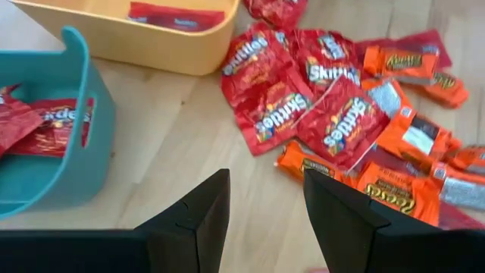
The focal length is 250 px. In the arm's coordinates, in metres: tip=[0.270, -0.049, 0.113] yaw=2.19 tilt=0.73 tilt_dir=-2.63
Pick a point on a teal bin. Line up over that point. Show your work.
Teal bin: at (46, 192)
Spot straight below the gripper: (243, 209)
Gap right in the image ≈ -0.125 m
Gap up in the image ≈ 0.002 m
Image right, in the arm's axes = (cos(yaw), sin(yaw)) = (cos(2.19), sin(2.19)) = (-0.580, 0.814)
Image up, in the arm's axes = (-sin(yaw), cos(yaw)) = (-0.814, -0.580)
Move = gap right × image right + gap up × image up = -0.125 × (-0.580, 0.814) + 0.002 × (-0.814, -0.580) = (0.071, -0.103) m
Target = tip + move = (0.270, -0.049) + (0.071, -0.103) = (0.341, -0.152) m
Length of the move = √(0.071² + (-0.103)²) = 0.125 m
Already lined up (within 0.02 m)? 0.125 ≥ 0.02, so no
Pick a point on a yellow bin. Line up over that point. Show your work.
Yellow bin: at (144, 45)
Spot straight below the gripper: (243, 209)
Gap right in the image ≈ -0.094 m
Gap up in the image ≈ 0.137 m
Image right, in the arm's axes = (cos(yaw), sin(yaw)) = (cos(2.19), sin(2.19)) = (-0.580, 0.814)
Image up, in the arm's axes = (-sin(yaw), cos(yaw)) = (-0.814, -0.580)
Move = gap right × image right + gap up × image up = -0.094 × (-0.580, 0.814) + 0.137 × (-0.814, -0.580) = (-0.057, -0.156) m
Target = tip + move = (0.270, -0.049) + (-0.057, -0.156) = (0.213, -0.205) m
Length of the move = √((-0.057)² + (-0.156)²) = 0.166 m
Already lined up (within 0.02 m)? 0.166 ≥ 0.02, so no
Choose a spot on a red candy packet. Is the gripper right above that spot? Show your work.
Red candy packet: at (180, 19)
Spot straight below the gripper: (243, 209)
Gap right in the image ≈ -0.074 m
Gap up in the image ≈ 0.210 m
Image right, in the arm's axes = (cos(yaw), sin(yaw)) = (cos(2.19), sin(2.19)) = (-0.580, 0.814)
Image up, in the arm's axes = (-sin(yaw), cos(yaw)) = (-0.814, -0.580)
Move = gap right × image right + gap up × image up = -0.074 × (-0.580, 0.814) + 0.210 × (-0.814, -0.580) = (-0.128, -0.182) m
Target = tip + move = (0.270, -0.049) + (-0.128, -0.182) = (0.142, -0.231) m
Length of the move = √((-0.128)² + (-0.182)²) = 0.223 m
Lined up (within 0.02 m)? 0.223 ≥ 0.02, so no
